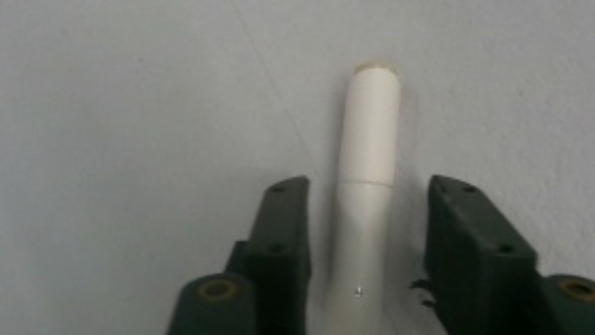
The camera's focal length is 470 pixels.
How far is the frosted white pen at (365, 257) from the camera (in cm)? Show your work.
Real size ≈ 1.1 cm
Endpoints: (333, 254), (384, 259)
Size in pixels = √((384 - 333)² + (259 - 254)²) = 51 px
Depth = focal length × real size / size in pixels = 470 × 1.1 / 51 = 10.1 cm
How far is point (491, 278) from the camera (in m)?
0.07
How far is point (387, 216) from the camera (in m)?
0.10
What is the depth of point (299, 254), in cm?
7.1
